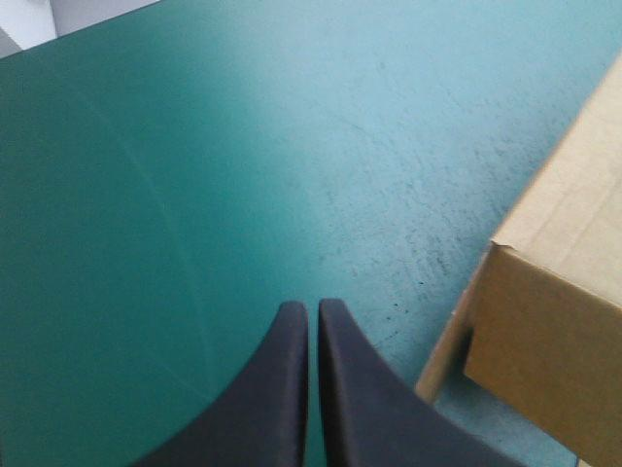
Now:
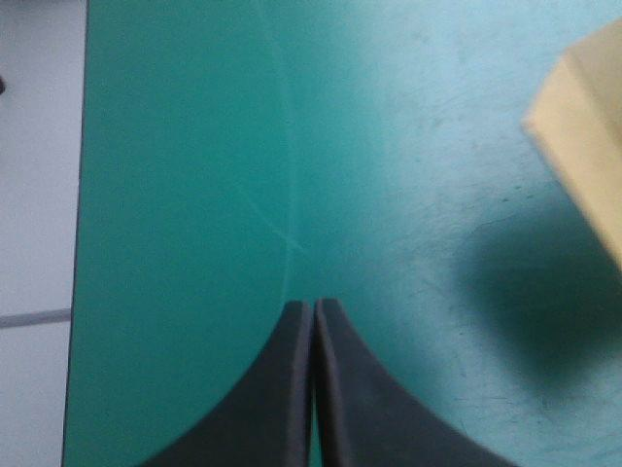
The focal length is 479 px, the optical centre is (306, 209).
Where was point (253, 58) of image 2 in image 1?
[139, 223]
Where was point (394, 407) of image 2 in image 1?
on the gripper
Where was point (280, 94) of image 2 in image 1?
[170, 251]
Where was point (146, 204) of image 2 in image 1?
[56, 387]
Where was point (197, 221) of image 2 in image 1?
[110, 392]
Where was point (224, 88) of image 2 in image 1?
[117, 255]
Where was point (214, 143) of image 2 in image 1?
[115, 311]
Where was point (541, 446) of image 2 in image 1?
out of view
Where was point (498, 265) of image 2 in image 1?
hidden
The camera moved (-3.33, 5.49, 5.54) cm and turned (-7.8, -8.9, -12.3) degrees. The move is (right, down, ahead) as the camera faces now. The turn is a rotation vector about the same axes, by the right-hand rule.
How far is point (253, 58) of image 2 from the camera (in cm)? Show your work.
Match in image 1: (139, 223)
Lens distortion: small
With the camera's turn undone = (139, 223) rotated by (7.8, 8.9, 12.3) degrees = (225, 132)
Parallax in y = 132 - 58 = 74 px
Pixels from centre = 132 - 209 = -77 px
Depth = (focal length * move down - pixels from centre * move ahead) / parallax = (479 * 5.49 - (-77) * 5.54) / 74 = (2629.71 - (-426.58)) / 74 = 3056.29 / 74 = 41.3 cm
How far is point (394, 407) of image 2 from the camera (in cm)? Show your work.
Match in image 1: it moves with the camera, so can't triangulate
Depth by eye: about 7.2 cm
